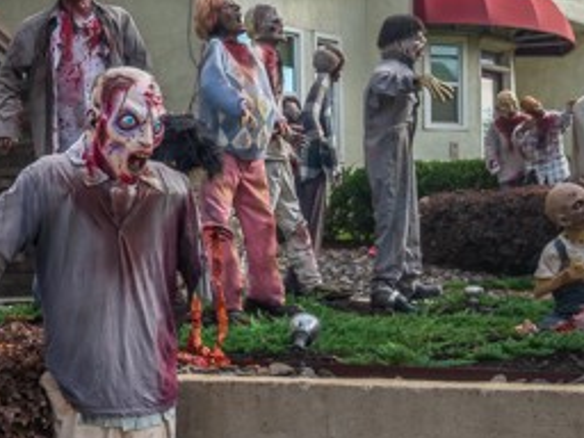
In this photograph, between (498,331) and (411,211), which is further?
(411,211)

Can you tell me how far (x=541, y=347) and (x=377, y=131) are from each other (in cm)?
337

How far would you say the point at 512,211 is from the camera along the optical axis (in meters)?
13.8

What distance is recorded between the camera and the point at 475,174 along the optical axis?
58.7 ft

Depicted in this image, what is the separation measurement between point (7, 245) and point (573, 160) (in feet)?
34.6

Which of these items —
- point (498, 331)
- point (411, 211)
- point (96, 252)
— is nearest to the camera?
point (96, 252)

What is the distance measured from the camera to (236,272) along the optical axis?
24.9 ft

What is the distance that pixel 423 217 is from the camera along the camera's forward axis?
14916 mm

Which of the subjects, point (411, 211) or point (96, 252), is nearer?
point (96, 252)

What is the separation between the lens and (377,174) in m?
8.94

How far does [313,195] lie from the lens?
471 inches

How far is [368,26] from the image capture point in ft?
70.9

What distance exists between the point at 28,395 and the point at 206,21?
3.68 meters

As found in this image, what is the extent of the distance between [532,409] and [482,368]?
2.58ft

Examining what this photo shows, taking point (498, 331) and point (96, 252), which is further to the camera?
point (498, 331)

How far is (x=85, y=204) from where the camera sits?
463 cm

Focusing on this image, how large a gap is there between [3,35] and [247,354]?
10.8 meters

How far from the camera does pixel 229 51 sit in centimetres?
786

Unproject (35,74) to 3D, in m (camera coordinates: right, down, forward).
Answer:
(-1.33, -0.75, 7.24)

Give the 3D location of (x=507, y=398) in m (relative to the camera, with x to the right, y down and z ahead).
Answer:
(0.66, 0.55, 4.43)

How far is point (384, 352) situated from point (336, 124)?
50.5ft

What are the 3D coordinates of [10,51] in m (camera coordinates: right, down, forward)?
(-1.44, -0.86, 7.17)

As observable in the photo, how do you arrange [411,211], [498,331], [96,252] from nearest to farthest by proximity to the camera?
[96,252]
[498,331]
[411,211]
